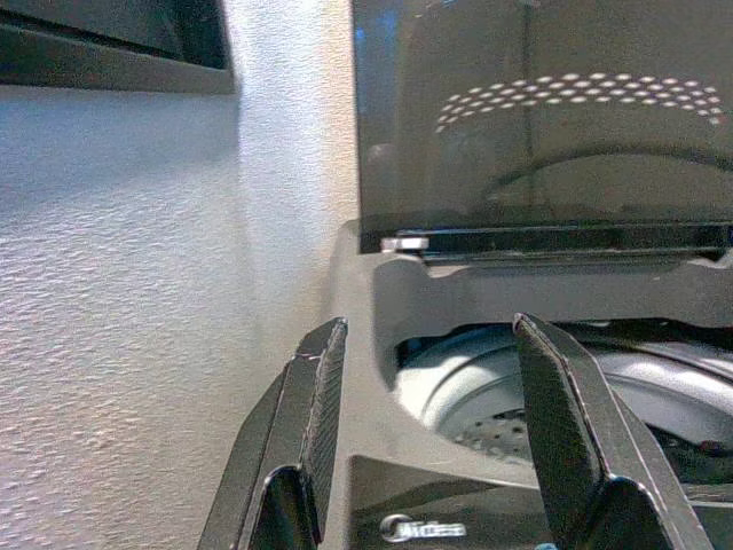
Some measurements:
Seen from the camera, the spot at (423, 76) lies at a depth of 44.0 centimetres.
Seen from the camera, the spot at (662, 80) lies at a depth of 44.1 centimetres.
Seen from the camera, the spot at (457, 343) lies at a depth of 52.9 centimetres.
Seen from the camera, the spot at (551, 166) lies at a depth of 47.4 centimetres.
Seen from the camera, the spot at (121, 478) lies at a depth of 30.2 centimetres.
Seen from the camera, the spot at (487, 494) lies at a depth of 22.1 centimetres.
